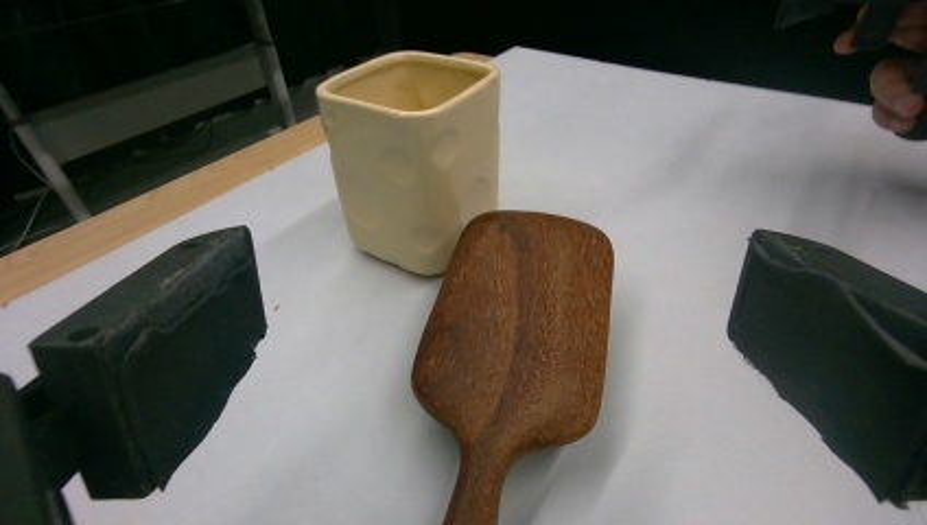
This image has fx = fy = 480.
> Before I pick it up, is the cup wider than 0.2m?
no
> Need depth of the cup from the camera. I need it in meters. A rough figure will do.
0.23m
